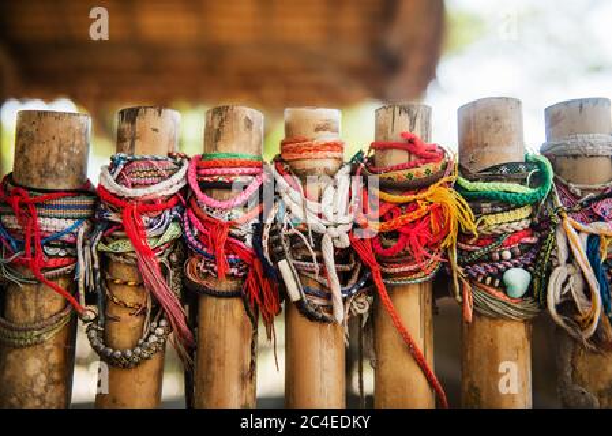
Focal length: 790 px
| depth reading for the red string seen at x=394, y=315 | 694 millimeters |
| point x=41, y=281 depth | 698 millimeters |
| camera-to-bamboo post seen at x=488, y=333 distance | 704 millimeters |
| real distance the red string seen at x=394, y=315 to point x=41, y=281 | 313 millimeters |
